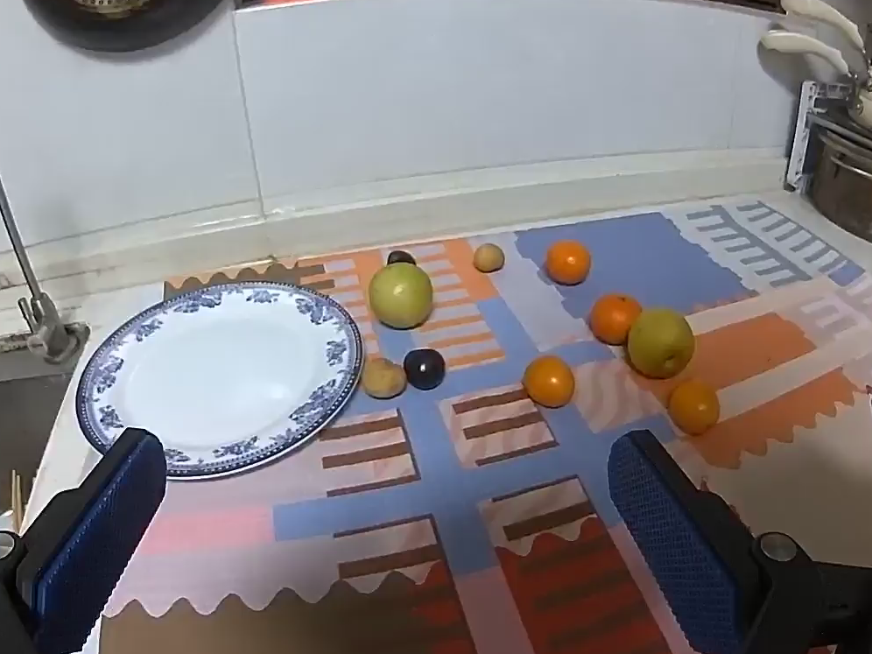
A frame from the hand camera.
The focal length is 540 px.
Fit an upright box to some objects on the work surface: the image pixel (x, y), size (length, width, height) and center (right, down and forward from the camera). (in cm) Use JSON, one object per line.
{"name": "orange fruit", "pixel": [692, 405], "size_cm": [3.1, 2.5, 2.6], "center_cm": [16.2, 5.7, 31.2]}
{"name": "orange fruit", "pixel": [548, 381], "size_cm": [2.8, 2.0, 2.5], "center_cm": [7.2, 4.0, 34.0]}

